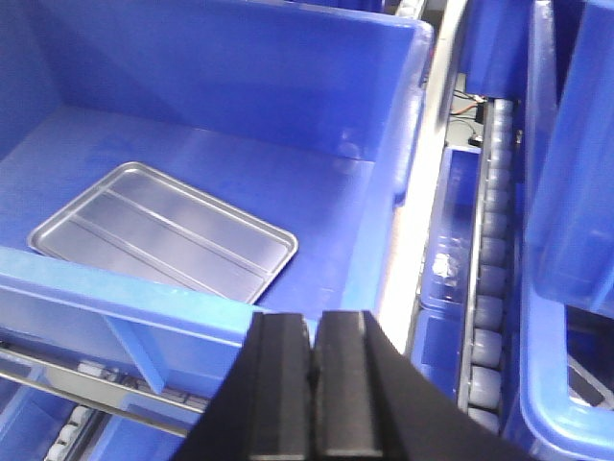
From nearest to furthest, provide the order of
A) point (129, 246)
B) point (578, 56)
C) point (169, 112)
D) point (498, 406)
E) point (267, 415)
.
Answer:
point (267, 415) < point (578, 56) < point (498, 406) < point (129, 246) < point (169, 112)

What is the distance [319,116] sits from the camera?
536 millimetres

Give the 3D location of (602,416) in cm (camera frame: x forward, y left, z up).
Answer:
(21.1, -13.1, -9.0)

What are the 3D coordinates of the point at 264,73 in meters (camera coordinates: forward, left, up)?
(0.513, 0.045, 0.152)

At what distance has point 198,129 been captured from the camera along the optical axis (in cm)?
60.2

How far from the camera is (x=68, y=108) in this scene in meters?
0.626

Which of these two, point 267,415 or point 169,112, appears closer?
point 267,415

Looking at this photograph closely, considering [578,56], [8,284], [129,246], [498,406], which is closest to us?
[578,56]

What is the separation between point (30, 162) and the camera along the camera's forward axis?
55.3cm

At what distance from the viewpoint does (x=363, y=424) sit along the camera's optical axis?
8.0cm

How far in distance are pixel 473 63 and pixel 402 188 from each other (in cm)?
41.8

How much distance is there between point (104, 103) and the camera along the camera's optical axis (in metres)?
0.607

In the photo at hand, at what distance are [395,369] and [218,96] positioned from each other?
50.8 centimetres

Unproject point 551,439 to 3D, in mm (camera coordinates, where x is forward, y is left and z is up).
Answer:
(212, -109, -100)

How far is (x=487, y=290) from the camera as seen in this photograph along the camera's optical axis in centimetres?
45.5

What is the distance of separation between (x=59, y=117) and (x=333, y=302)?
43.3 centimetres

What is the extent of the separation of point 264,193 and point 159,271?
0.471ft

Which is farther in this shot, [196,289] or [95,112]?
[95,112]

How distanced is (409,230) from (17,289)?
1.030 ft

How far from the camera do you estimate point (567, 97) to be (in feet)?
0.712

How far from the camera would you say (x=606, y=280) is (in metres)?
0.234

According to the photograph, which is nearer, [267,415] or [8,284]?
[267,415]

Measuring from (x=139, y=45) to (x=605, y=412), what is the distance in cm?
52.6
